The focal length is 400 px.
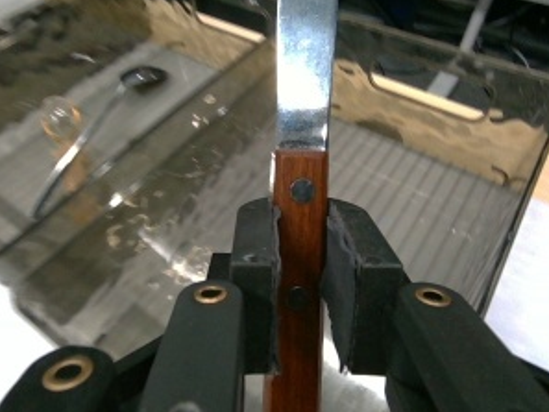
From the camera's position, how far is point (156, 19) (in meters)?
0.37

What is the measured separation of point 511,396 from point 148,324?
20.5 centimetres

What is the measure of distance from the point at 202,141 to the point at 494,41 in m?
1.67

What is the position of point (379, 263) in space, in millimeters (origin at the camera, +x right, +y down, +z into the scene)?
(17, 9, 67)

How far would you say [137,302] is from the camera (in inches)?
9.04

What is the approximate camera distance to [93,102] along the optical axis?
1.105ft

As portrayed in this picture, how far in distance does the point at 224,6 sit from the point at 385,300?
0.33m

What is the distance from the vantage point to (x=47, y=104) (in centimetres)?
32.5

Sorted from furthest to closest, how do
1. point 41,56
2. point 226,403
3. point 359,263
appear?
point 41,56 → point 359,263 → point 226,403

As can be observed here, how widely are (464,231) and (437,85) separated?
0.10 metres

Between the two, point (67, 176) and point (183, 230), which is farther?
point (67, 176)

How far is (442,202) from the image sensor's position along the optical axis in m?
0.27

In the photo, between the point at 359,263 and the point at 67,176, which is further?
the point at 67,176

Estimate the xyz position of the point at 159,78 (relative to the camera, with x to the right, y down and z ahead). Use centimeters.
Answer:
(-10.3, -11.4, 35.4)

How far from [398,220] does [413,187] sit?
0.03 meters

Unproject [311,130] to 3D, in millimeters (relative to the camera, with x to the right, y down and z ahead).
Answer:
(7, -15, 82)

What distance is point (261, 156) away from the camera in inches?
11.30

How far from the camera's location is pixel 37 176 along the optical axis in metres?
0.29

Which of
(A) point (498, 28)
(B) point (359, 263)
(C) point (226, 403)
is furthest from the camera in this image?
(A) point (498, 28)

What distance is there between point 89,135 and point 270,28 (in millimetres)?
168

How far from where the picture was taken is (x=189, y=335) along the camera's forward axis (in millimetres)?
56

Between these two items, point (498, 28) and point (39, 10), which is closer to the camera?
point (39, 10)

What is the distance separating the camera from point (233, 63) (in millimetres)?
245
